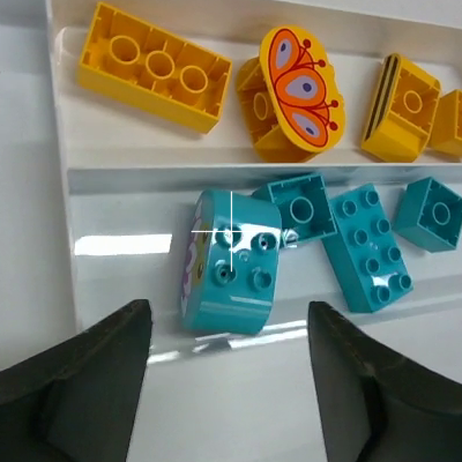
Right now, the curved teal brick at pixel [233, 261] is 0.039 meters from the gripper tips.
